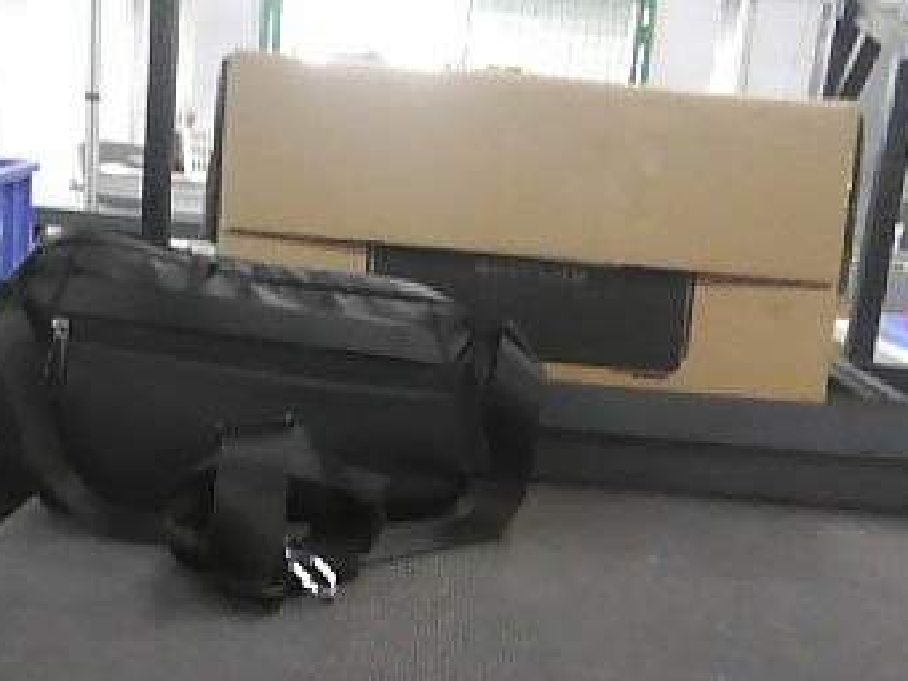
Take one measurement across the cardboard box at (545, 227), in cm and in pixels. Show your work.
Real size: about 46.0 cm
Edge pixels: (217, 198), (847, 254)
Size in the image = sqrt((847 - 217)^2 + (254 - 198)^2) = 632 px
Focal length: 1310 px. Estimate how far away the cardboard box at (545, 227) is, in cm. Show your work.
Depth = focal length * real size / size in the image = 1310 * 46.0 / 632 = 95.3 cm
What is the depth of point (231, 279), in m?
0.815
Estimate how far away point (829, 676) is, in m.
0.646
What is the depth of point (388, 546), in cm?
78.4
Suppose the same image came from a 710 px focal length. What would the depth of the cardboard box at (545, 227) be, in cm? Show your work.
Depth = focal length * real size / size in the image = 710 * 46.0 / 632 = 51.7 cm
